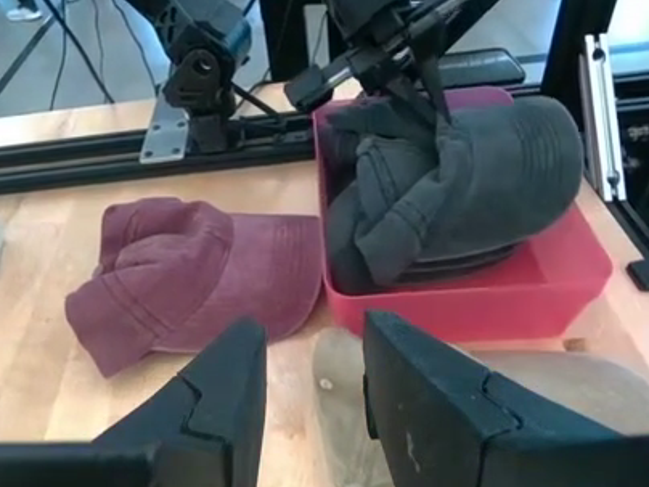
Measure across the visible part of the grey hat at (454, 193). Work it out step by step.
Physical span ≈ 17.1 cm
Edges: (336, 197), (577, 190)
Span in the image = √((577 - 336)² + (197 - 190)²) = 241 px
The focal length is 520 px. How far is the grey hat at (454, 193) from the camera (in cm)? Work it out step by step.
Distance = focal length × physical span / span in the image = 520 × 17.1 / 241 = 36.9 cm
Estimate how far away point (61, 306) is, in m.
0.470
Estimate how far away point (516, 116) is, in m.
0.385
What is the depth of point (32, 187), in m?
0.608
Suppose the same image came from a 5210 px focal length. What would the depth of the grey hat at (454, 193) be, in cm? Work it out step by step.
Distance = focal length × physical span / span in the image = 5210 × 17.1 / 241 = 369.7 cm
